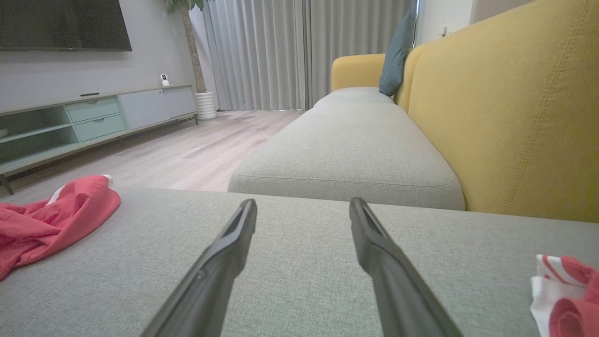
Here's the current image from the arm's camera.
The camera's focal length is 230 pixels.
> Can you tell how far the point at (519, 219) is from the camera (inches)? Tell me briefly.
In camera coordinates, the point at (519, 219) has a depth of 11.9 in.
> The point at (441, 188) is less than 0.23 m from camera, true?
No
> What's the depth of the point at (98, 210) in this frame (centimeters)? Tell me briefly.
The point at (98, 210) is at a depth of 32.2 cm.
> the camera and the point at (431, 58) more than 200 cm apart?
No
